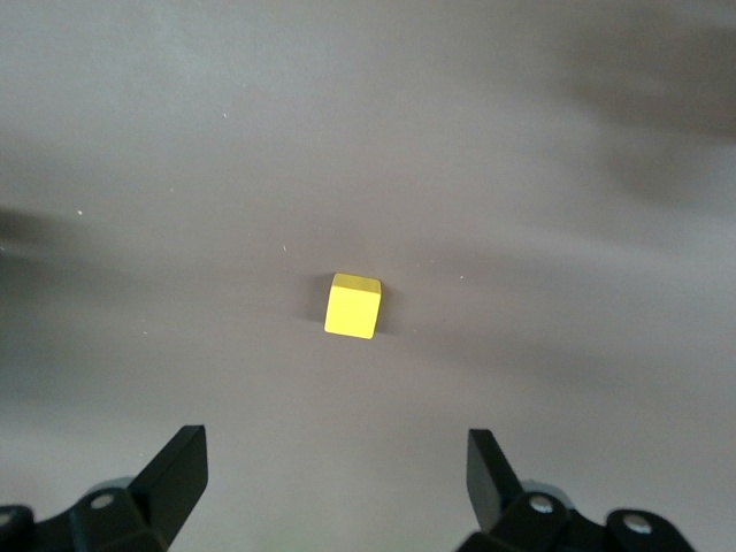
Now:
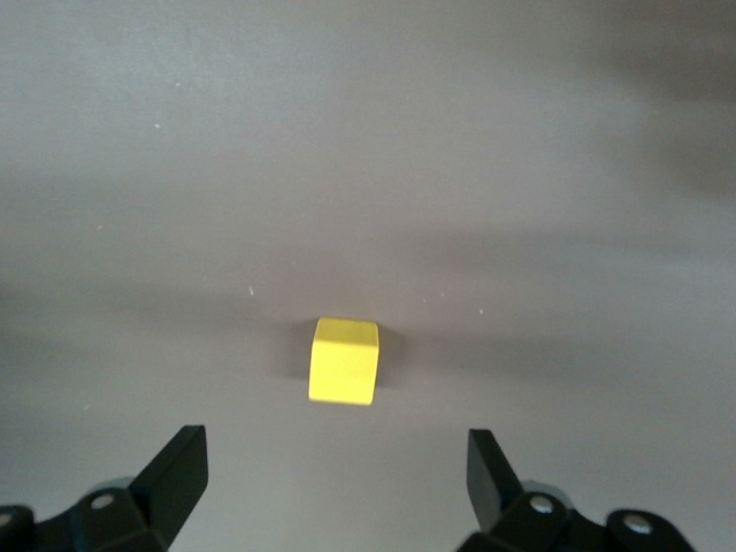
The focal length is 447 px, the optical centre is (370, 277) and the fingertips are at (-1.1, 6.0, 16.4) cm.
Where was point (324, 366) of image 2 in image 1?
[338, 307]
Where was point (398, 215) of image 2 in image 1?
[403, 198]
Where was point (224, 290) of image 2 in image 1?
[263, 246]
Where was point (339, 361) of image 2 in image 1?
[349, 304]
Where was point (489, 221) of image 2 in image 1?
[473, 207]
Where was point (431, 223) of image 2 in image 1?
[428, 206]
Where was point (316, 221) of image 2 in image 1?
[340, 197]
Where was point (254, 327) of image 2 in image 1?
[284, 277]
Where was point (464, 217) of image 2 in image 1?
[453, 203]
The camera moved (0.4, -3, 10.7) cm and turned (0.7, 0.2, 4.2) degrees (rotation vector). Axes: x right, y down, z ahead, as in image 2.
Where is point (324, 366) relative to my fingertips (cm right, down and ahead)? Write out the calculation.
Same point in image 1: (338, 307)
Lens distortion: small
With the camera's turn undone = (338, 307) rotated by (-0.7, -0.2, -4.2) degrees = (339, 315)
Parallax in y = 315 - 366 = -51 px
Pixels from centre = 315 - 277 = 38 px
Depth = (focal length * move down - pixels from centre * move ahead) / parallax = (447 * (-3) - 38 * 10.7) / (-51) = (-1341 - 406.6) / (-51) = -1747.6 / (-51) = 34.3 cm
Right of the camera = (x - centre x) * depth / focal length = (324 - 370) * 34.3 / 447 = -3.5 cm
Down from the camera = (y - centre y) * depth / focal length = (366 - 277) * 34.3 / 447 = 6.8 cm
From the fingertips = (right, down, depth) - fingertips = (-3.5, 6.8, 34.3) - (-1.1, 6.0, 16.4) = (-2.4, 0.8, 17.9) cm
Would closing now pinch that exact spot? no
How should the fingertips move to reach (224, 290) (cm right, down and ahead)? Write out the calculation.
Same point in image 1: (263, 246)
Lens distortion: small
With the camera's turn undone = (263, 246) rotated by (-0.7, -0.2, -4.2) degrees = (260, 259)
Parallax in x = 260 - 224 = 36 px
Pixels from centre = 260 - 370 = -110 px
Depth = (focal length * move right - pixels from centre * move ahead) / parallax = (447 * 0.4 - (-110) * 10.7) / 36 = (178.8 - (-1177)) / 36 = 1355.8 / 36 = 37.7 cm
Right of the camera = (x - centre x) * depth / focal length = (224 - 370) * 37.7 / 447 = -12.3 cm
Down from the camera = (y - centre y) * depth / focal length = (290 - 277) * 37.7 / 447 = 1.1 cm
From the fingertips = (right, down, depth) - fingertips = (-12.3, 1.1, 37.7) - (-1.1, 6.0, 16.4) = (-11.2, -4.9, 21.3) cm
Would closing now pinch that exact spot? no
